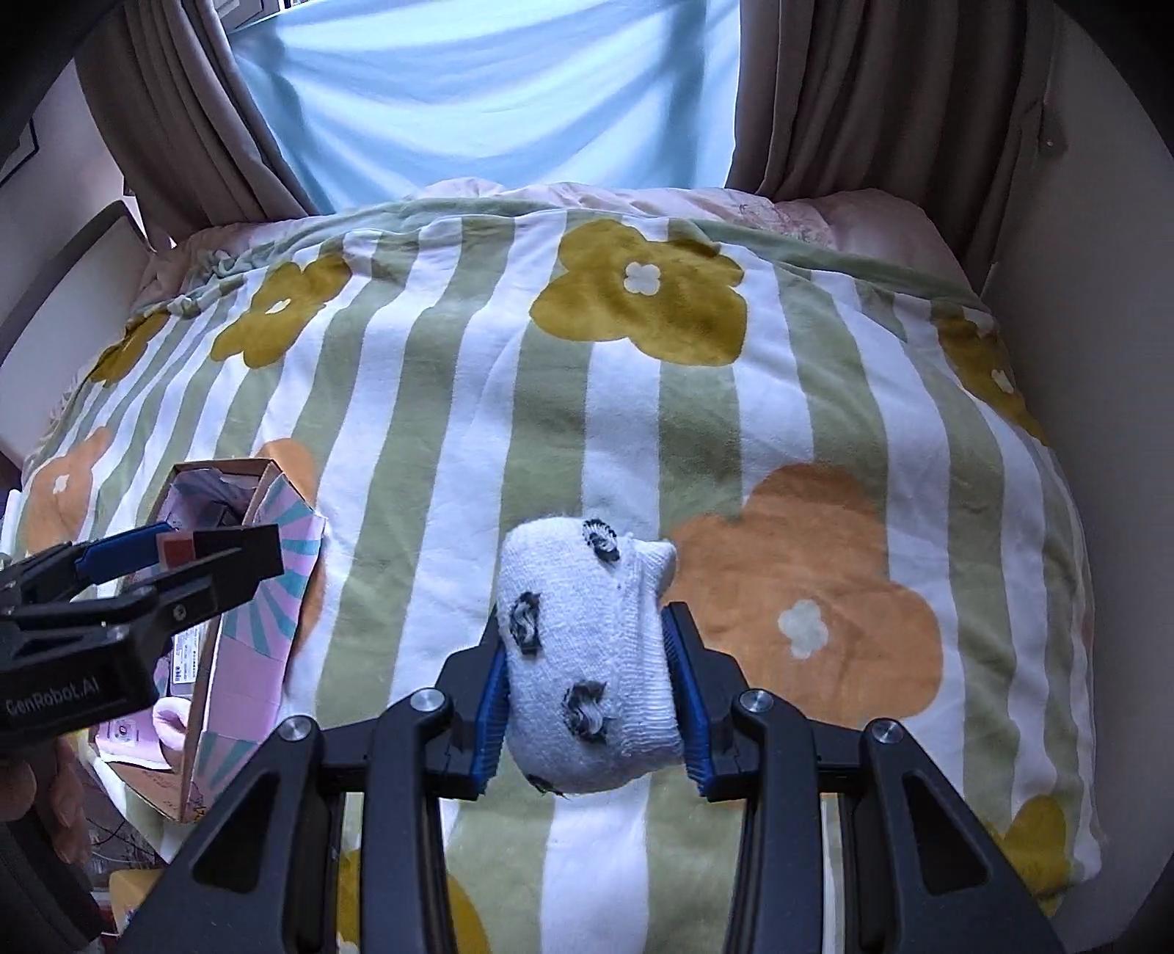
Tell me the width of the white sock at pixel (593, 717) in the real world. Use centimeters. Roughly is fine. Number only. 3
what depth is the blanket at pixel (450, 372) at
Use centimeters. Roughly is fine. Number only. 44
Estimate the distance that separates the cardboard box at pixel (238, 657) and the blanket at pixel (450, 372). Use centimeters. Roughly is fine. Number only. 34
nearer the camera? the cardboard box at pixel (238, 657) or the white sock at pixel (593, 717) white sock
